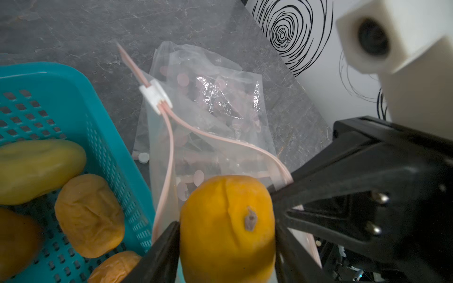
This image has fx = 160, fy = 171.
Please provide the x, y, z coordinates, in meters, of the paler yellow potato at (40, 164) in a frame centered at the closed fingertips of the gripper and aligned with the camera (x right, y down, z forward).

(-0.187, -0.030, 0.065)

